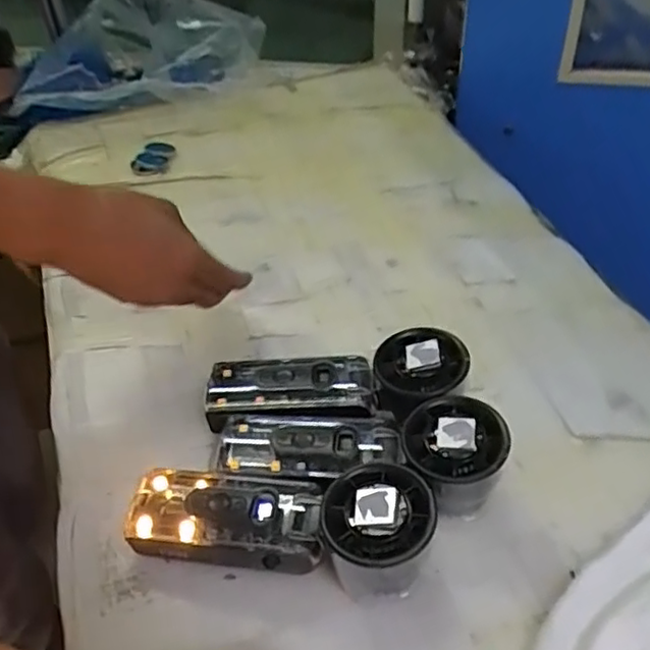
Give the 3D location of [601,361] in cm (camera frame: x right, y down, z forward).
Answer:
(20.1, 2.6, 48.5)

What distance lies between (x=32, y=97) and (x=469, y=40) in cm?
50.2

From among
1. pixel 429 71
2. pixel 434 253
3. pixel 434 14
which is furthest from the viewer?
pixel 434 14

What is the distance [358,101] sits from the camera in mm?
807

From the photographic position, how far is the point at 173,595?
0.363 metres

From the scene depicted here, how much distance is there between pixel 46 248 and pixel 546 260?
0.392 m

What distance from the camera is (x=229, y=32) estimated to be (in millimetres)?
779

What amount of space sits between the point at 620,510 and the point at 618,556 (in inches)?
1.31

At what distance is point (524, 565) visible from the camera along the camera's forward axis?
0.371 m

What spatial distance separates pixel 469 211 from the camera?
2.047 feet

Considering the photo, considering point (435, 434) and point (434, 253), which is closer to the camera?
point (435, 434)

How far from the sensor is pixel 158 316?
51.1 cm

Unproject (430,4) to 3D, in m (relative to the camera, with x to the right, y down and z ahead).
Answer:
(0.180, -0.547, 1.141)

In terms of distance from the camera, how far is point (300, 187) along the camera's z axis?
26.34 inches

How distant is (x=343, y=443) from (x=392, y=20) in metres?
0.707

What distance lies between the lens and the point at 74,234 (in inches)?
15.85

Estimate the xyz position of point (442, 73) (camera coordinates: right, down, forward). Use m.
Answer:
(0.180, -0.385, 1.023)

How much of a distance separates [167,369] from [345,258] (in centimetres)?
17.1

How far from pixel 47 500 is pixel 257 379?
0.563 meters

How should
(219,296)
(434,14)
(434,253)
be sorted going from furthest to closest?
(434,14) → (434,253) → (219,296)

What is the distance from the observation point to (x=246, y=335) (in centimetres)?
50.5

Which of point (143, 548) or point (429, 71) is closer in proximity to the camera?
point (143, 548)
